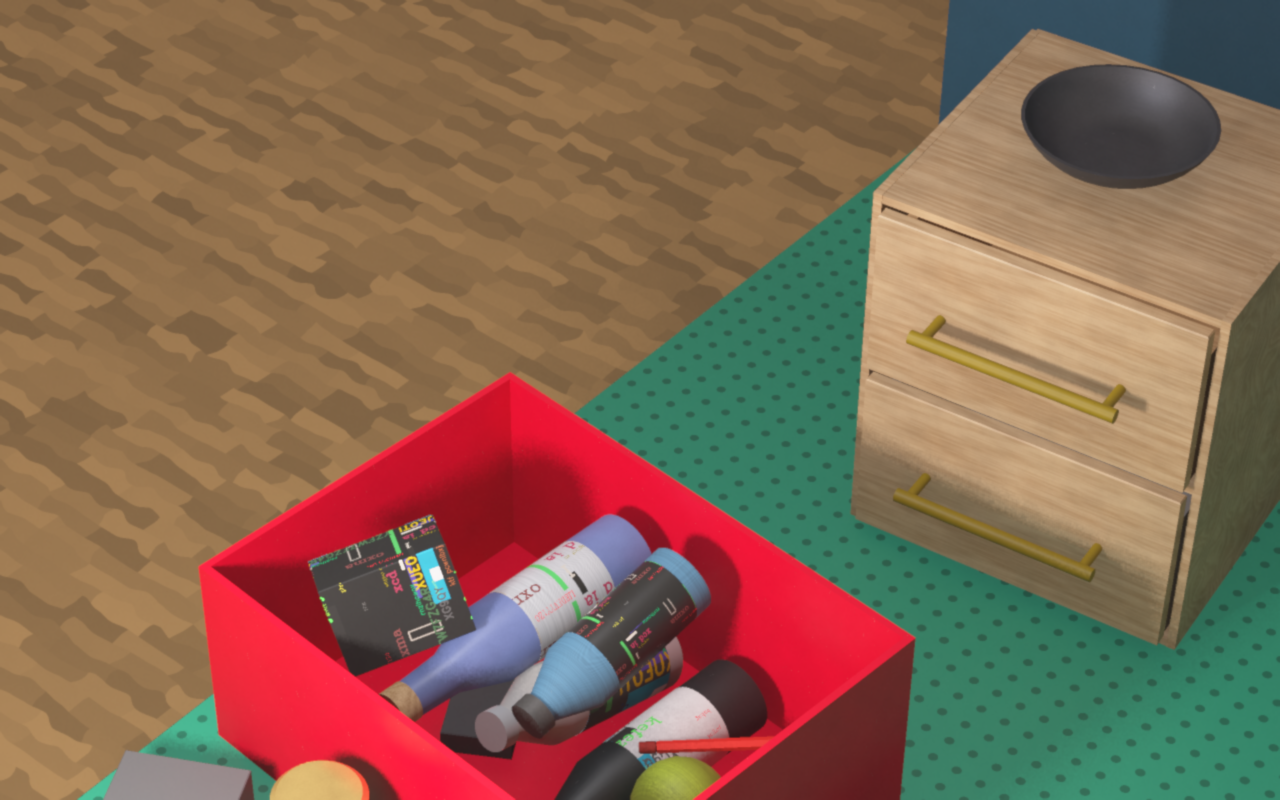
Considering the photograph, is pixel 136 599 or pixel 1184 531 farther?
pixel 136 599

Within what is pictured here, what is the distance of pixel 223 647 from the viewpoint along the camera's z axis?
2.124 metres

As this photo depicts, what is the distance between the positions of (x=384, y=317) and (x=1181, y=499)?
60.96 inches

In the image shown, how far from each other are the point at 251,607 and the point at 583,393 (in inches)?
55.47

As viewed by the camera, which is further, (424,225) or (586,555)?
(424,225)

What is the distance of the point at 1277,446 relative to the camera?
2.330 m

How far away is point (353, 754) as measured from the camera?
205.4 centimetres

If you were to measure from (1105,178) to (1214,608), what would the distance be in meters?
0.375

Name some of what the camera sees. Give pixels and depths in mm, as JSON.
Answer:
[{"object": "bowl", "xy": [1120, 125], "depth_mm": 2245}, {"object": "bottle", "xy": [525, 616], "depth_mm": 2108}]

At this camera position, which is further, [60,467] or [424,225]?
[424,225]

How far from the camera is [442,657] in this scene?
2.090m

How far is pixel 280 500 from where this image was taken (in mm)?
3304

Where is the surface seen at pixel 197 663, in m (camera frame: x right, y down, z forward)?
(-0.459, 0.273, 3.112)

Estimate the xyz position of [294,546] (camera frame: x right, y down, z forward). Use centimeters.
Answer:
(-24.8, 10.5, 215.1)

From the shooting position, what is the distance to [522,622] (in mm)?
2106

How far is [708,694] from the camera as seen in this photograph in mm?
2150

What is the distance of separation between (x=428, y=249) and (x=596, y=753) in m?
1.618

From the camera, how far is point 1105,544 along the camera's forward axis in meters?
2.238
